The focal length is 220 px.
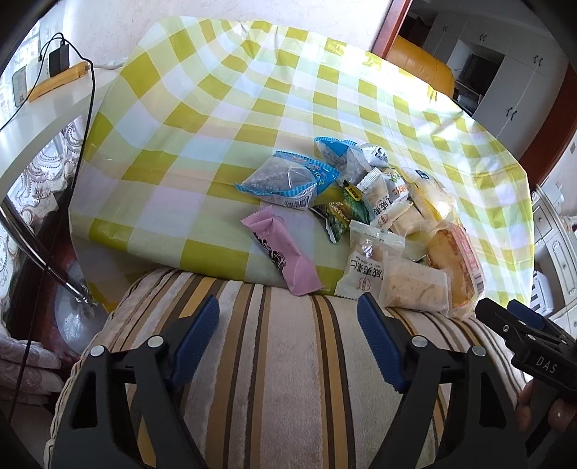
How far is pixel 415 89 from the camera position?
0.476 m

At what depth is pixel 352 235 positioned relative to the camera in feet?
0.701

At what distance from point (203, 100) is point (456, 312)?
46.2 centimetres

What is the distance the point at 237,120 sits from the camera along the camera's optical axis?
1.018ft

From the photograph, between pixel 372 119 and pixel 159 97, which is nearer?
pixel 159 97

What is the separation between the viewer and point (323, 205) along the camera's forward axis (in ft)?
0.718

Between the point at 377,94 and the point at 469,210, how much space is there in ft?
1.255

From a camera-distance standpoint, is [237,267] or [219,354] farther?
[237,267]

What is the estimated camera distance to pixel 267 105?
36.1cm

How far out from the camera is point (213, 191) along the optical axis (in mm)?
218

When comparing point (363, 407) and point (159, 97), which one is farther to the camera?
point (159, 97)

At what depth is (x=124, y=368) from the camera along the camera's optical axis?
0.054 m

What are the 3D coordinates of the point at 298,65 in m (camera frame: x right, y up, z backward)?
(0.022, 0.434, -0.429)

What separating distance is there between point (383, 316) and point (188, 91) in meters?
0.393

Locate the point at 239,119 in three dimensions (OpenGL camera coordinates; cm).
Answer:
(-8.0, 19.4, -31.3)

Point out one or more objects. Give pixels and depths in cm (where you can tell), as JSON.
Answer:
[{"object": "pink packet", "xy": [281, 256], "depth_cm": 18.2}, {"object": "lamp stand", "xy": [72, 288]}, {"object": "green packet", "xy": [343, 216], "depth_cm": 21.7}, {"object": "charger", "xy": [60, 61]}, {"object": "yellow-green checked cloth", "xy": [202, 119], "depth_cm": 28.6}, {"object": "blue packet", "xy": [288, 178], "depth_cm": 19.4}]

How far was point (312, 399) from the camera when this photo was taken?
0.087m

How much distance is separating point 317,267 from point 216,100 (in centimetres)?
33.1
